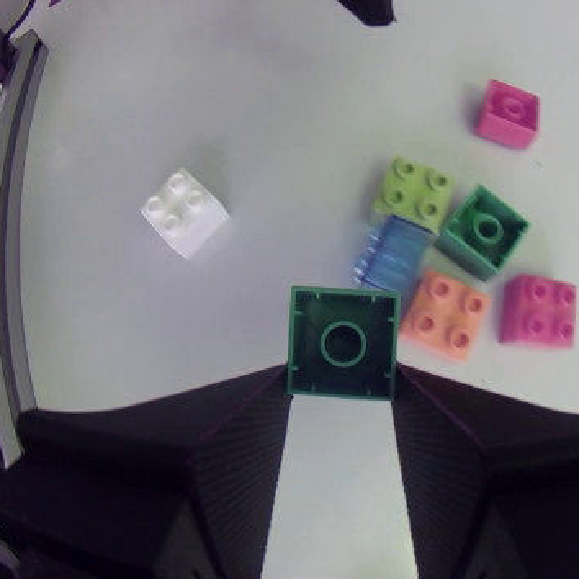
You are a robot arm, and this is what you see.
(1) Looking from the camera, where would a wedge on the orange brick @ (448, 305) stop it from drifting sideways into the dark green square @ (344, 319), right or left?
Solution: left
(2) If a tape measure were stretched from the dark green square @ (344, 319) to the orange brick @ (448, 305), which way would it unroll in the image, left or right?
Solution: right
